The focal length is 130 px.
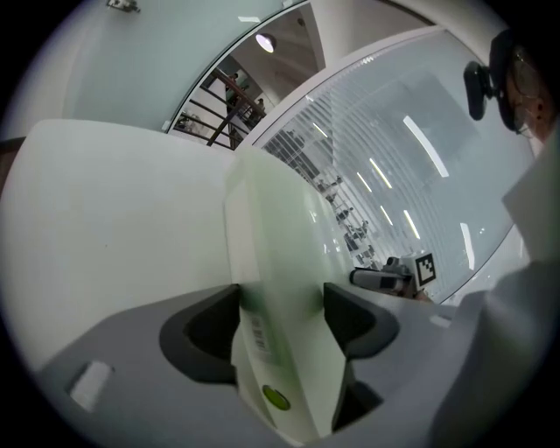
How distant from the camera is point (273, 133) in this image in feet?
1.544

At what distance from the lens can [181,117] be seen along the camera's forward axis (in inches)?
40.73

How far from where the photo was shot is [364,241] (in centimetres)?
42.1

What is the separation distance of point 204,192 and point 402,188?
55.7 cm

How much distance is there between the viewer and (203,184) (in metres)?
0.197

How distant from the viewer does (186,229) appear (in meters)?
0.135

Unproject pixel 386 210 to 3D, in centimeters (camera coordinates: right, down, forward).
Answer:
(35.4, -4.1, 37.9)

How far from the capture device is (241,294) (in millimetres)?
79

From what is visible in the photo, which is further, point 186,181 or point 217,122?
point 217,122

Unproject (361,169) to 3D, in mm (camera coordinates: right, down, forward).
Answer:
(271, -181, 391)

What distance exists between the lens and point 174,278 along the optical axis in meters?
0.097

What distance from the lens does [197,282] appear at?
4.43 inches

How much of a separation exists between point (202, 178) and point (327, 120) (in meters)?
0.468

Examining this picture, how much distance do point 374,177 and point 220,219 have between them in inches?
18.56

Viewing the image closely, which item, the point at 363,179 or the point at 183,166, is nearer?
the point at 183,166

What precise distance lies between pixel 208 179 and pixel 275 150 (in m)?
0.365

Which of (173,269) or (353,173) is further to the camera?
(353,173)
